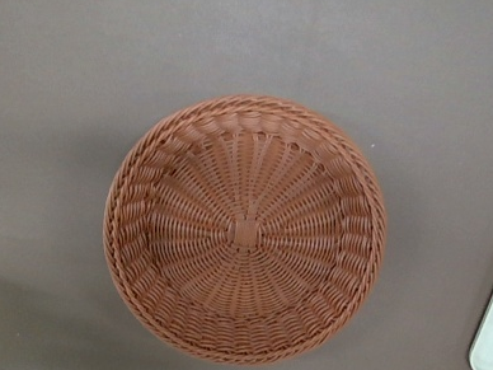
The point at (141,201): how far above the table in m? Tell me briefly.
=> Its height is 0.023 m.
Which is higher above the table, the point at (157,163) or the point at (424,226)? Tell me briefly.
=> It's the point at (157,163).
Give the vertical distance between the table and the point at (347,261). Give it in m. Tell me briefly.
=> It's 0.026 m up.
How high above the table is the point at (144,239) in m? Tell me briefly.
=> Its height is 0.016 m.
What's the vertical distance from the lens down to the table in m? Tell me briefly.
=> It's 0.542 m up.
